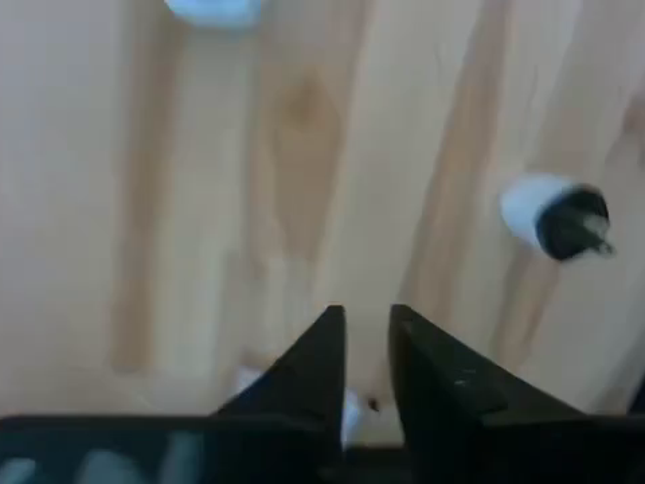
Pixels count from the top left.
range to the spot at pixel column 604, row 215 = 183 mm
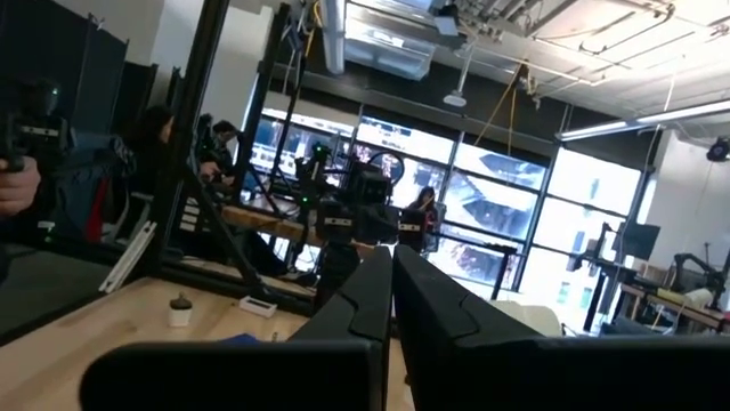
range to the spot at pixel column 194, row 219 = 1804 mm
